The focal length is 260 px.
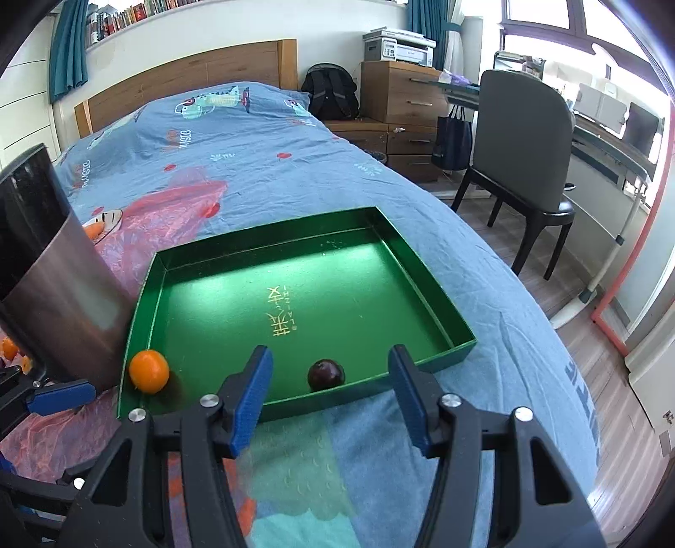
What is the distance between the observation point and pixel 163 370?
0.594ft

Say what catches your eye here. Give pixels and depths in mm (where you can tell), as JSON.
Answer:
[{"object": "dark plum", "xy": [326, 374], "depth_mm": 178}, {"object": "tall metal bin", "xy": [51, 270]}, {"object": "blue bedspread", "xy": [262, 139], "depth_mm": 758}]

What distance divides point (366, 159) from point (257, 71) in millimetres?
1242

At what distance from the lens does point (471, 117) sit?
1251 mm

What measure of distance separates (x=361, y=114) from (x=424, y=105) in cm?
44.7

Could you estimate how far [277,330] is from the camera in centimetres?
23.4

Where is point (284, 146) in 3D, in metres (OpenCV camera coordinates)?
(-0.133, -0.400, 0.682)

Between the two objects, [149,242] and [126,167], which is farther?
[126,167]

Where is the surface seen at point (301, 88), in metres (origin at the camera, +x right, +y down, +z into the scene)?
(-0.184, -1.240, 1.315)

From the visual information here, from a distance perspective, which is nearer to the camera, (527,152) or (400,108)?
(527,152)

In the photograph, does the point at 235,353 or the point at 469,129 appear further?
the point at 469,129

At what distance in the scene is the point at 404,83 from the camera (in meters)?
1.157

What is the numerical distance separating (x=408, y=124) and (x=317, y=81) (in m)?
0.628

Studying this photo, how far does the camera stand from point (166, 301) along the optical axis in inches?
10.33

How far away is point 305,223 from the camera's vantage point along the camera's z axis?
0.318m

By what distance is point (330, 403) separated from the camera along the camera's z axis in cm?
17.6

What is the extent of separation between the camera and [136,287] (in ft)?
0.882

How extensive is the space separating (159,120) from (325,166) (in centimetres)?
91.0
